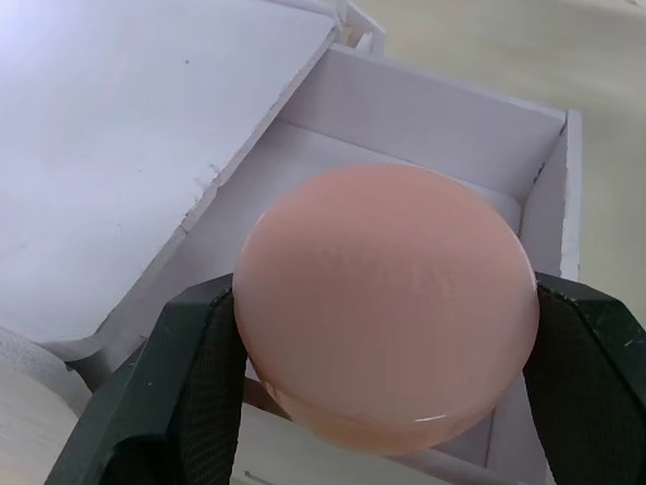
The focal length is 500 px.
how about the pink compact near (385, 302), is it farther than 4.4 centimetres from the camera
Answer yes or no.
Answer: yes
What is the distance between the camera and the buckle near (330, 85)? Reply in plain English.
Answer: This image doesn't seem to have a buckle in it.
